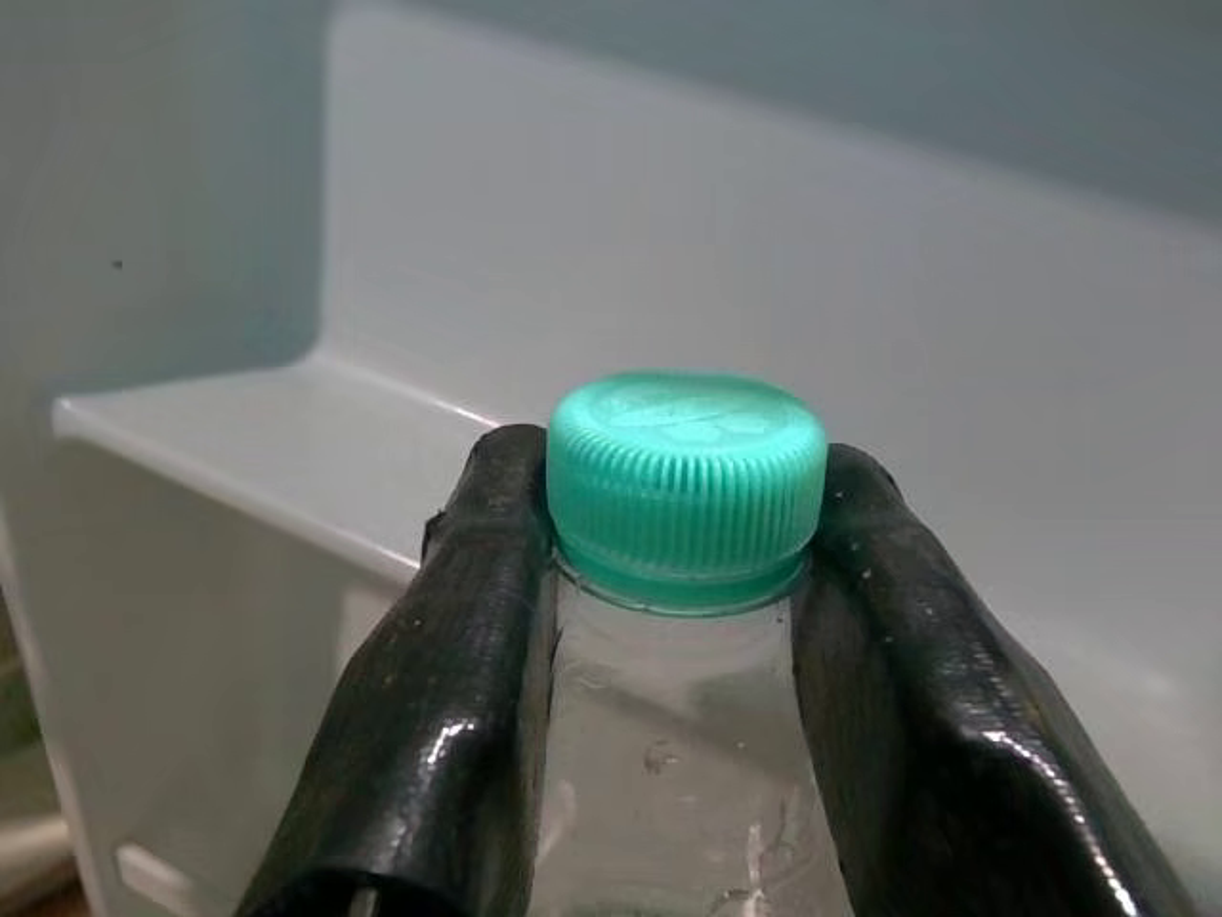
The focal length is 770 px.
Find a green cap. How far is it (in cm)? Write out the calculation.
Position in the image: (684, 476)
Edges: (549, 485), (820, 500)
Size in pixels = sqrt((820 - 549)^2 + (500 - 485)^2) = 271 px
Real size ≈ 2.7 cm
Depth = focal length * real size / size in pixels = 770 * 2.7 / 271 = 7.7 cm
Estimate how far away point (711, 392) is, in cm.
8.9
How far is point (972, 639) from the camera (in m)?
0.062
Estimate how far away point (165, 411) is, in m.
0.207
